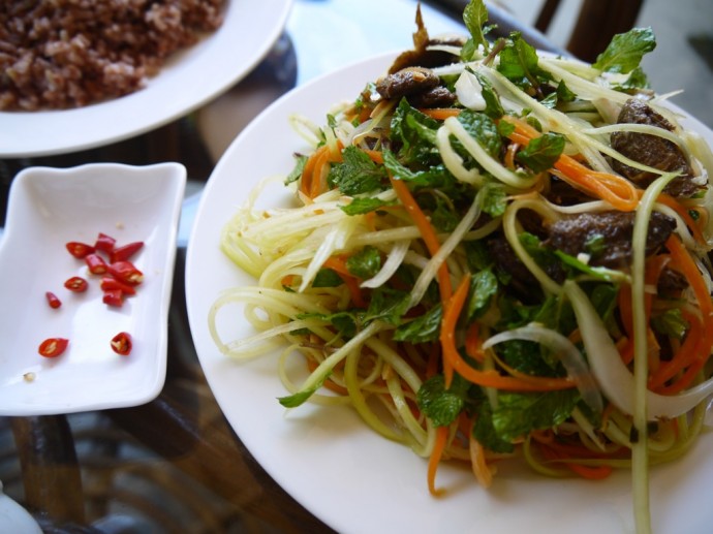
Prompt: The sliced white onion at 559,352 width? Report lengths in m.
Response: approx. 0.007 m

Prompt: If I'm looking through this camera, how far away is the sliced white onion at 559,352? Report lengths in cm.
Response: approx. 28.3 cm

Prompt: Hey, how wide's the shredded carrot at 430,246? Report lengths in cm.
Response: approx. 0.5 cm

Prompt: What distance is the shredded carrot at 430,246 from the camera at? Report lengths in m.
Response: approx. 0.301 m

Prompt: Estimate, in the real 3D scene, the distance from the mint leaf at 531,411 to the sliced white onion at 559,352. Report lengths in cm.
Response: approx. 2.2 cm

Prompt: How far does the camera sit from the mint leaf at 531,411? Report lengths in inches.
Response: approx. 11.2 in

